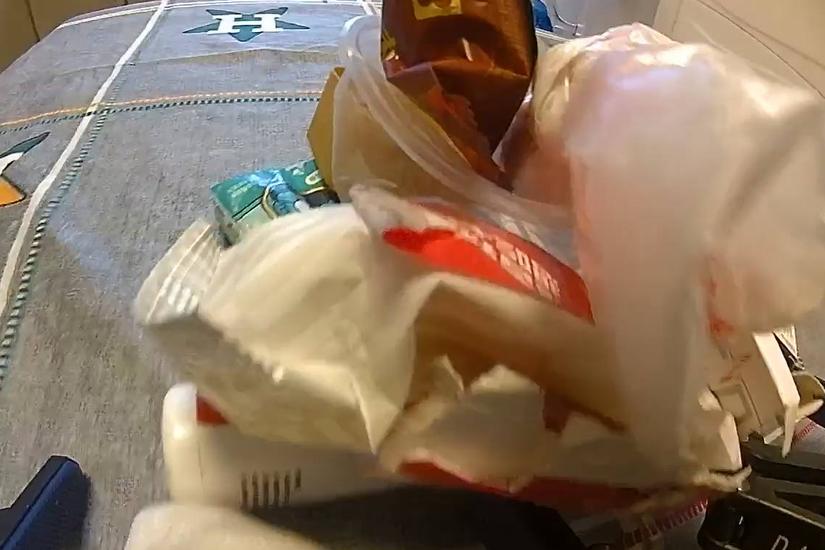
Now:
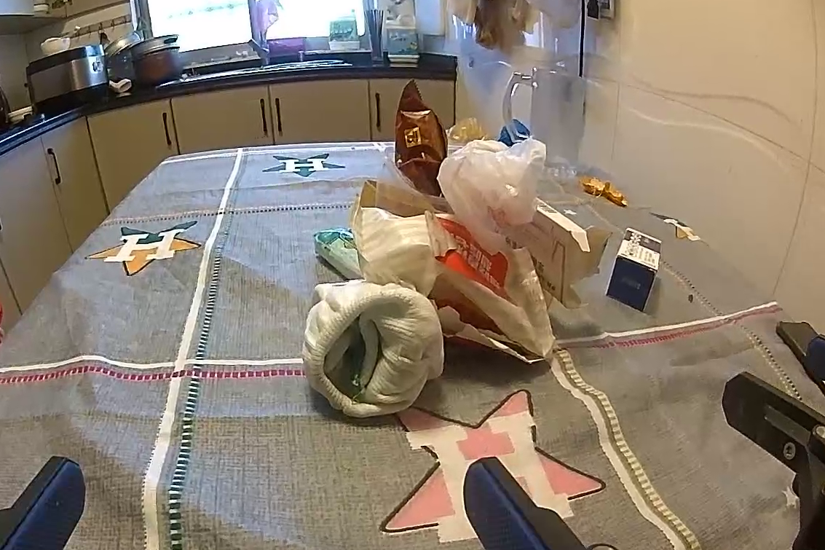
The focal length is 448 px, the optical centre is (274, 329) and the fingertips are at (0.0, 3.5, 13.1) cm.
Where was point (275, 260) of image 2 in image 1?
[140, 234]
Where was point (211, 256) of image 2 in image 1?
[32, 225]
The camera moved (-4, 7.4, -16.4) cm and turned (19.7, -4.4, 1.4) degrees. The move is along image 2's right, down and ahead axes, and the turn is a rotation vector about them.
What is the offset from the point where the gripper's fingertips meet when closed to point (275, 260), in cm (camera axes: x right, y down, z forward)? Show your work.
Match in image 1: (140, 234)
Lens distortion: small
Corrected for the turn = (140, 234) rotated by (-19.7, 4.4, -1.4) degrees = (178, 393)
Shift in y = 393 − 260 = 133 px
Pixels from centre = 393 − 329 = 64 px
Depth = (focal length × move down − pixels from centre × move ahead) / shift = (448 × 7.4 − 64 × (-16.4)) / 133 = (3315.2 − (-1049.6)) / 133 = 4364.8 / 133 = 32.8 cm
Right of the camera = (x − centre x) × depth / focal length = (275 − 274) × 32.8 / 448 = 0.1 cm
Down from the camera = (y − centre y) × depth / focal length = (260 − 329) × 32.8 / 448 = -5.1 cm
Offset = (right, down, depth) − fingertips = (0.1, -5.1, 32.8) − (0.0, 3.5, 13.1) = (0.1, -8.6, 19.7) cm
Is that point where the fingertips would close? no
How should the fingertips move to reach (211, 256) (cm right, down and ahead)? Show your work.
Match in image 1: (32, 225)
Lens distortion: too large to triangulate
Depth ≈ 34.5 cm
Right of the camera = (x − centre x) × depth / focal length = (211 − 274) × 34.5 / 448 = -4.9 cm
Down from the camera = (y − centre y) × depth / focal length = (256 − 329) × 34.5 / 448 = -5.6 cm
Offset = (right, down, depth) − fingertips = (-4.9, -5.6, 34.5) − (0.0, 3.5, 13.1) = (-4.9, -9.1, 21.4) cm
Is that point where the fingertips would close? no
